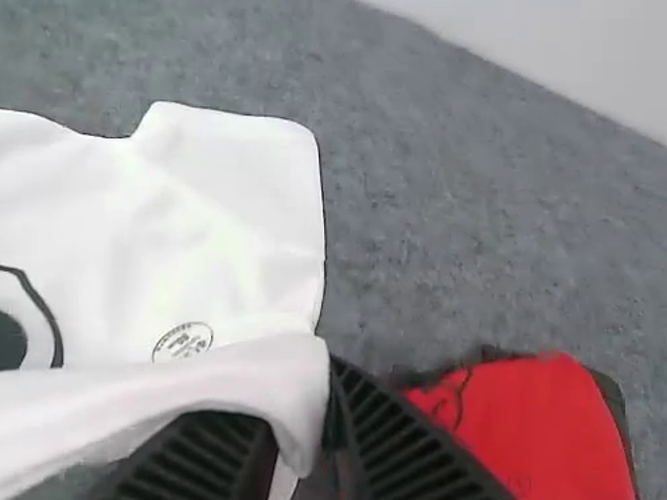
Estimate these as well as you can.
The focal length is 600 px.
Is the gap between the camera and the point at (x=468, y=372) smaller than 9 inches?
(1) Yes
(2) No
(2)

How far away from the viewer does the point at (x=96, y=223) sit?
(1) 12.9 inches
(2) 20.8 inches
(1)

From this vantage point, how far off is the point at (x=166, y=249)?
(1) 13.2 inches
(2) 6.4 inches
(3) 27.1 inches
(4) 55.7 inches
(1)

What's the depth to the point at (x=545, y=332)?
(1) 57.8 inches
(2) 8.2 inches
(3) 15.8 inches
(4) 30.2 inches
(3)

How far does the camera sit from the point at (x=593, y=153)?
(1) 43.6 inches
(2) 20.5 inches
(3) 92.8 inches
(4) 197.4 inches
(2)

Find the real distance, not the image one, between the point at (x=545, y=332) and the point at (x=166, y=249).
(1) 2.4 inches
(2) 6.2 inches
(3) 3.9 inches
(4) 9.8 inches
(4)

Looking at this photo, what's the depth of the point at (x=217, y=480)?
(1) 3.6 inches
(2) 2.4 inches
(1)

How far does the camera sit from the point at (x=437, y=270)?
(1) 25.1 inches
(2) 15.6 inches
(2)

